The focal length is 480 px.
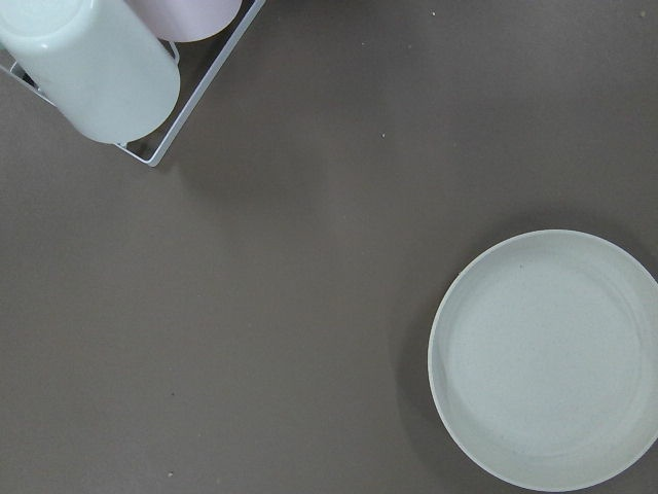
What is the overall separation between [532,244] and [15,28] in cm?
35.4

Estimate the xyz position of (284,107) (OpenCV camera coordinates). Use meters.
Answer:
(-0.037, -0.116, 0.391)

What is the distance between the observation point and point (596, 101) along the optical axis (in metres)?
0.402

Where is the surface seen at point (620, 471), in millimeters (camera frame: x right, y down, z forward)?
(224, 171, 366)

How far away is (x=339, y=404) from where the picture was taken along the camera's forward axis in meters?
0.384

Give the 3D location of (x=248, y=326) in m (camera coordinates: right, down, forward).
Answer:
(-0.065, 0.062, 0.383)

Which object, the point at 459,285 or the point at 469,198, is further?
the point at 469,198

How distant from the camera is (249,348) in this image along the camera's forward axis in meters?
0.383

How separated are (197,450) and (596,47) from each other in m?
0.467

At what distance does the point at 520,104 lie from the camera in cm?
39.9

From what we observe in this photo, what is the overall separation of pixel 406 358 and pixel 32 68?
31.4 centimetres

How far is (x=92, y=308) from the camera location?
1.243 feet

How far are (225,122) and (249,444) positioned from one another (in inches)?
10.16

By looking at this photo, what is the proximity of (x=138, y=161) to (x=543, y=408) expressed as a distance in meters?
0.384

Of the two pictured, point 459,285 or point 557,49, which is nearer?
point 459,285

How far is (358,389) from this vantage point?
1.265 ft

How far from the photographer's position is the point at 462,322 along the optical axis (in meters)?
0.388

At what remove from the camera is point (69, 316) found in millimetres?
378

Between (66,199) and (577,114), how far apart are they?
16.74 inches

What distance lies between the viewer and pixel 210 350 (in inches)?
15.01
